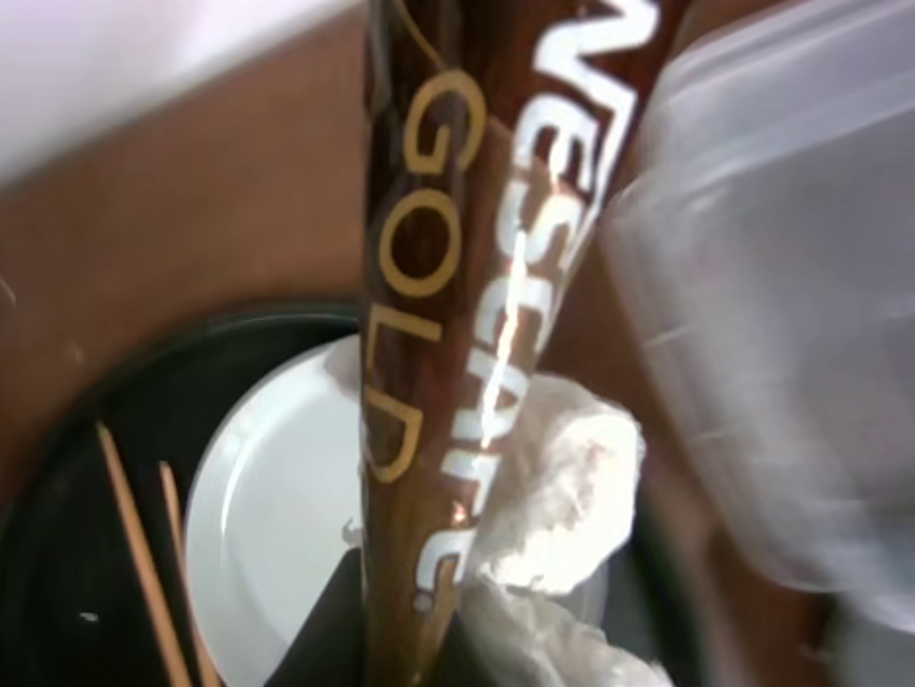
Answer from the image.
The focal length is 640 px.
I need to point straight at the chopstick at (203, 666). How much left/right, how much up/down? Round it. 9 centimeters to the left; 20 centimeters down.
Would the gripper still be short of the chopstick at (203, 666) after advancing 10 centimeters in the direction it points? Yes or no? Yes.
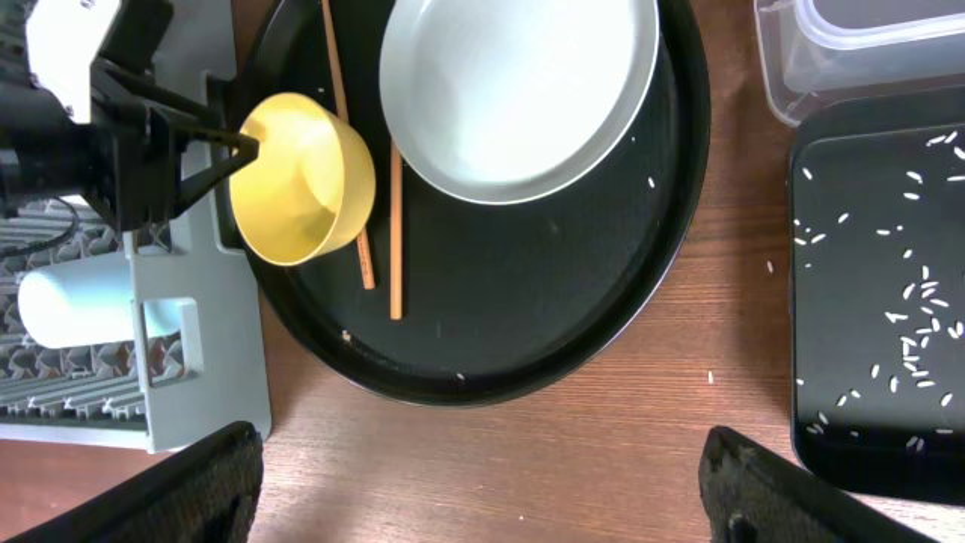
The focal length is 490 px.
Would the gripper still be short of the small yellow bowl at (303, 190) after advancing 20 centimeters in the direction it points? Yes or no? Yes.
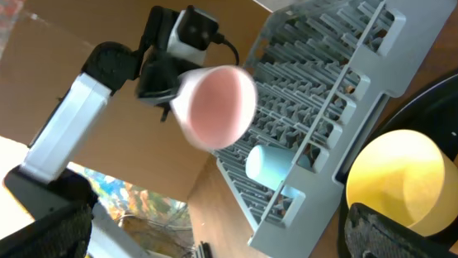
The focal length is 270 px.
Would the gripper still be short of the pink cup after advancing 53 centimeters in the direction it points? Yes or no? No.
